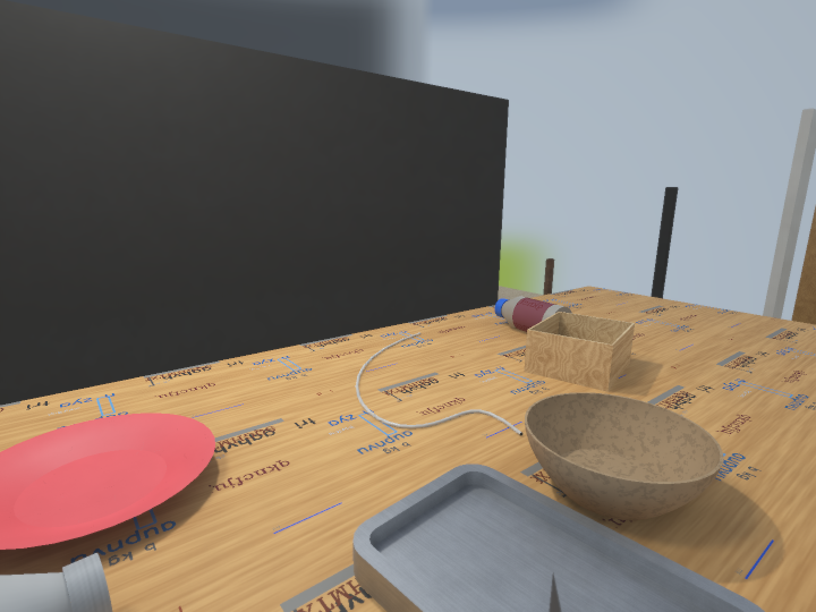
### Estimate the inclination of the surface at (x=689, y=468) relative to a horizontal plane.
57 deg

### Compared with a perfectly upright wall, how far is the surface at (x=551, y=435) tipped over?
34 deg

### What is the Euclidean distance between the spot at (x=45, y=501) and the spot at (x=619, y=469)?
38.8 centimetres

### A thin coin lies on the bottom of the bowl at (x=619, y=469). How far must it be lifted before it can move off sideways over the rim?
3.8 centimetres

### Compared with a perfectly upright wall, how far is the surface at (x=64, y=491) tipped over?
90 deg

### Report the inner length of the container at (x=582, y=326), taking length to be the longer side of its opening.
10.3 centimetres

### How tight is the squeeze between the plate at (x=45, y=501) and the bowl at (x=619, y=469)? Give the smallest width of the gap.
21.9 centimetres

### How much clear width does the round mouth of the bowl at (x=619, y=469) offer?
11.8 centimetres

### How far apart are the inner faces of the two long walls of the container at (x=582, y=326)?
8.7 centimetres

